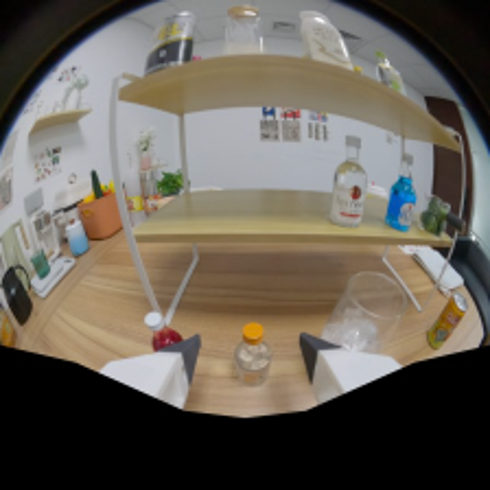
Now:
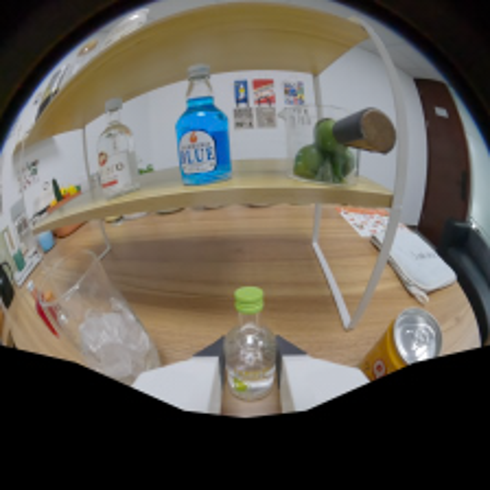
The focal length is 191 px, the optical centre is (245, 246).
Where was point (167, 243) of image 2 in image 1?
[270, 257]
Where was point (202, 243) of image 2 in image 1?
[305, 258]
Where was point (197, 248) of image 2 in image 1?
[304, 262]
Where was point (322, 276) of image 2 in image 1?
[397, 282]
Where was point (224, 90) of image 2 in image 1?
hidden
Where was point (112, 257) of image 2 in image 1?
[210, 269]
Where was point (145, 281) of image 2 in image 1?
[278, 293]
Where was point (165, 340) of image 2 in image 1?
hidden
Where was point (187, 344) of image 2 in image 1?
hidden
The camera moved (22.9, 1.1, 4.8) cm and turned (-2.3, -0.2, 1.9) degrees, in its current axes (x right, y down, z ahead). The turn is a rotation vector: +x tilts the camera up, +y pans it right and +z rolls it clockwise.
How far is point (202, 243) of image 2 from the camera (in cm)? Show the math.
In image 1: (305, 258)
Lens distortion: small
With the camera's turn undone = (305, 258) rotated by (2.3, 0.2, -1.9) degrees = (306, 248)
Shift in x = 306 − 202 = 104 px
Pixels from centre = 306 − 245 = 61 px
Depth = (focal length × move right − pixels from centre × move ahead) / shift = (191 × 22.9 − 61 × 4.8) / 104 = (4373.9 − 292.8) / 104 = 4081.1 / 104 = 39.2 cm
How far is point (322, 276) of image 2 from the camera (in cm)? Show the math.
In image 1: (397, 282)
Lens distortion: too large to triangulate
Depth ≈ 27.3 cm
